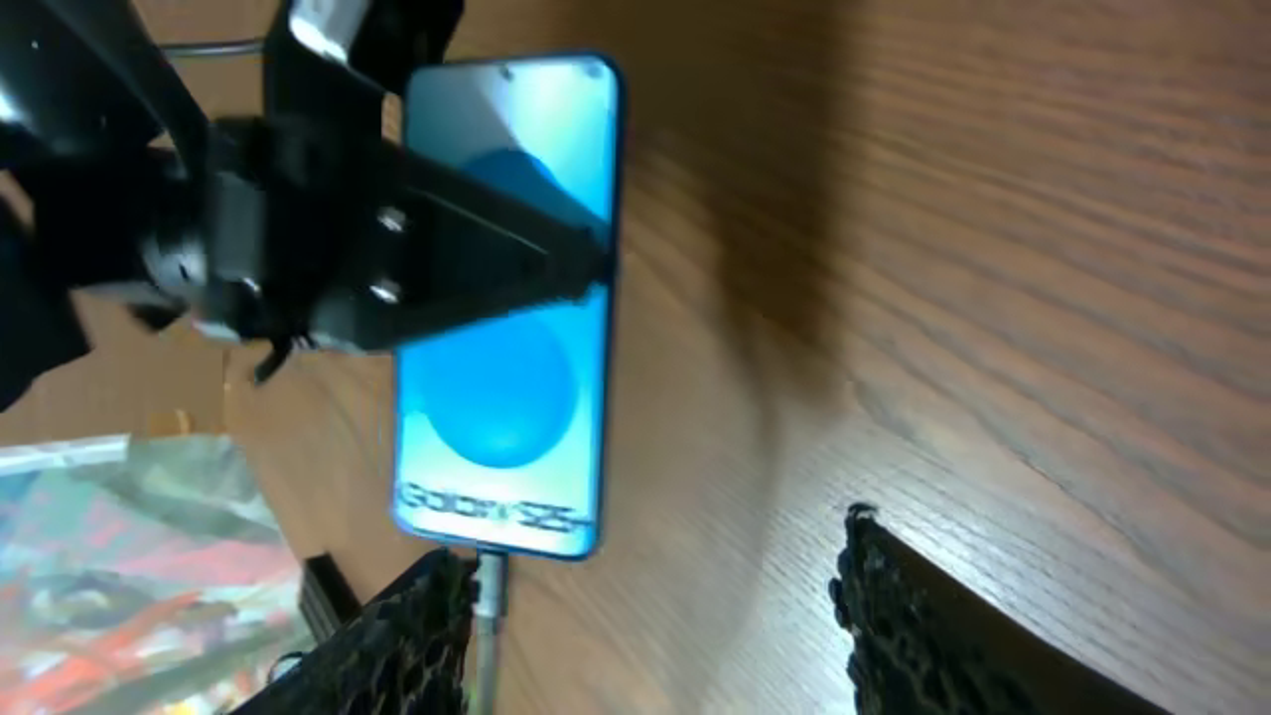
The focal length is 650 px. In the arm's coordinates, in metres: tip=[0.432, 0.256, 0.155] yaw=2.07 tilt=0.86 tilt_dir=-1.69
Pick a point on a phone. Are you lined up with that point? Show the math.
Phone: pixel (501, 394)
Going straight down, the gripper lands at: (969, 471)
Gap right in the picture ≈ -0.106 m
Gap up in the picture ≈ 0.025 m
Picture right, in the arm's axes = (cos(yaw), sin(yaw)) = (cos(2.07), sin(2.07)) = (-0.479, 0.878)
Picture up, in the arm's axes = (-sin(yaw), cos(yaw)) = (-0.878, -0.479)
Move = gap right × picture right + gap up × picture up = -0.106 × (-0.479, 0.878) + 0.025 × (-0.878, -0.479) = (0.029, -0.105) m
Target = tip + move = (0.432, 0.256) + (0.029, -0.105) = (0.461, 0.151) m
Length of the move = √(0.029² + (-0.105)²) = 0.109 m
Lined up (within 0.02 m)? 0.109 ≥ 0.02, so no
